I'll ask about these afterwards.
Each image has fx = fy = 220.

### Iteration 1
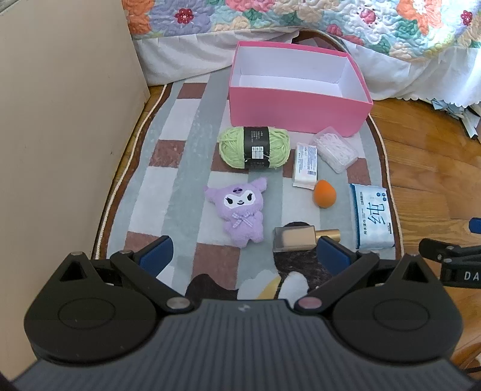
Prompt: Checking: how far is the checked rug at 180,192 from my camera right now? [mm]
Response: It's roughly 387 millimetres from the lens.


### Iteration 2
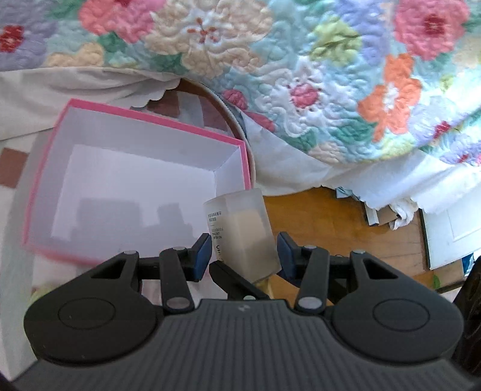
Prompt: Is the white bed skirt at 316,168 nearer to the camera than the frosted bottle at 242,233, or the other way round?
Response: The frosted bottle, it seems.

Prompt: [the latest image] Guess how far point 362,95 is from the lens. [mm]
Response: The depth is 249 millimetres.

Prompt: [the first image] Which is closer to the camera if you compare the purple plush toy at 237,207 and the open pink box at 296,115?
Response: The purple plush toy is nearer the lens.

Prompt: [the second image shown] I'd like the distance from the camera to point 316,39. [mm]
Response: The depth is 208 millimetres.

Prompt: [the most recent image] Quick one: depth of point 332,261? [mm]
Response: 88 millimetres from the camera.

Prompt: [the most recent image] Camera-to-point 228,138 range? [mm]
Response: Its depth is about 344 millimetres.

